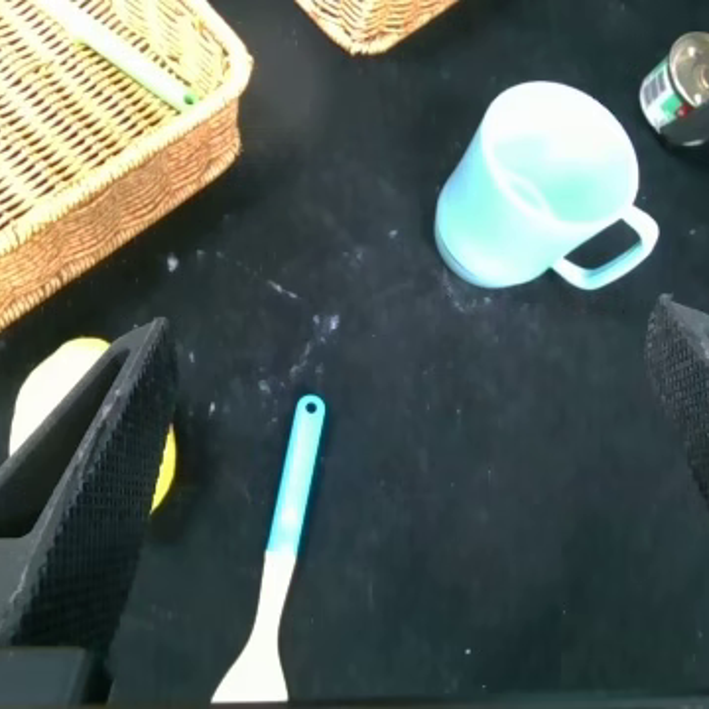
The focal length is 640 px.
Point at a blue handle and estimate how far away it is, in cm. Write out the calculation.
Position in the image: (308, 414)
Edges: (282, 551), (313, 396)
Span in the image = √((313 - 282)² + (551 - 396)²) = 158 px
Physical span ≈ 7.5 cm
Distance from the camera = focal length × physical span / span in the image = 640 × 7.5 / 158 = 30.4 cm
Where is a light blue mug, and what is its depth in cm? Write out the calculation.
Position in the image: (540, 188)
Edges: (446, 183), (637, 187)
Span in the image = √((637 - 446)² + (187 - 183)²) = 191 px
Physical span ≈ 9.4 cm
Distance from the camera = focal length × physical span / span in the image = 640 × 9.4 / 191 = 31.5 cm
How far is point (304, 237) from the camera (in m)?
0.359
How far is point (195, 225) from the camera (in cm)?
34.6
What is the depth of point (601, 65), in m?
0.448
